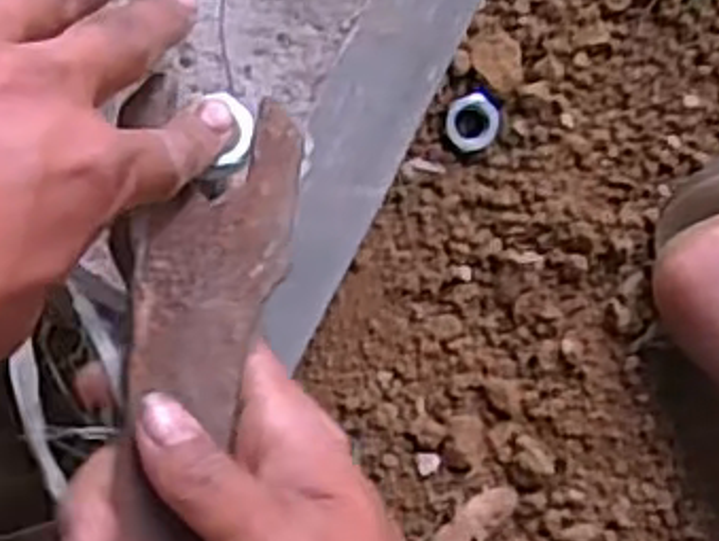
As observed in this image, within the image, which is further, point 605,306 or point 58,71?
point 605,306

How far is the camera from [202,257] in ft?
1.18

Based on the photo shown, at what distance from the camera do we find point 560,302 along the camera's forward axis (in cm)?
54.5

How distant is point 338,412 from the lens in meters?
0.51

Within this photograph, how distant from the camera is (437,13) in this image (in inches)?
17.23

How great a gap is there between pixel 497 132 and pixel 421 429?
0.456ft

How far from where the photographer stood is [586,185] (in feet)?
1.83

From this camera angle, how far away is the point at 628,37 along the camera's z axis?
57.5 cm

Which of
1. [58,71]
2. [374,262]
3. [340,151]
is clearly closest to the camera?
[58,71]

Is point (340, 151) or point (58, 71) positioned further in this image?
point (340, 151)

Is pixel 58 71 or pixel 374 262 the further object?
pixel 374 262

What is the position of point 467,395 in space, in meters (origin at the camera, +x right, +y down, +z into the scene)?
(0.049, 0.057, 0.534)

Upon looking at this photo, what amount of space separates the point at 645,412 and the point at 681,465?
0.101 feet

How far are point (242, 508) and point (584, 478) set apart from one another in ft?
0.84

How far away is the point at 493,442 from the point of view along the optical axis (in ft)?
1.75

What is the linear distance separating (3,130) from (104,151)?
1.00 inches

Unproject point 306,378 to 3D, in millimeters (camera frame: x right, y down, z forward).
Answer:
(-23, 46, 505)

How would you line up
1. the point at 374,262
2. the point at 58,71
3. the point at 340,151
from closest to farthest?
the point at 58,71, the point at 340,151, the point at 374,262

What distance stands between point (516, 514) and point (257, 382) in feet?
0.71

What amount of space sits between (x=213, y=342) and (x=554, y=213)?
0.24 m

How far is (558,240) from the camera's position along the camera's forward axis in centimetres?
54.7

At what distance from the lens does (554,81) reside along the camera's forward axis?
0.56m

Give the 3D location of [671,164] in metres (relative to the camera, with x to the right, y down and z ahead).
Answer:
(0.145, -0.049, 0.565)
